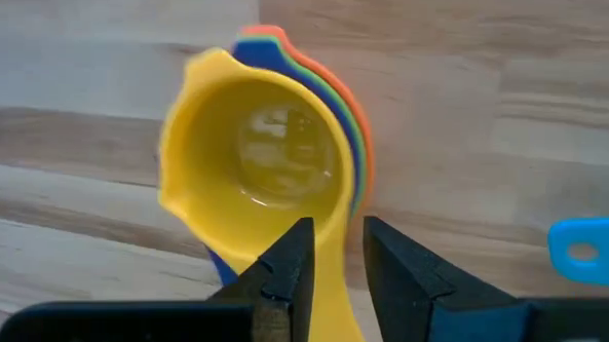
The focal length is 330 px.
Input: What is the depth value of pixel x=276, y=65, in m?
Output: 0.115m
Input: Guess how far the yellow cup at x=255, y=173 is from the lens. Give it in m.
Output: 0.169m
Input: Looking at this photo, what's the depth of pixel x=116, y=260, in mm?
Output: 241mm
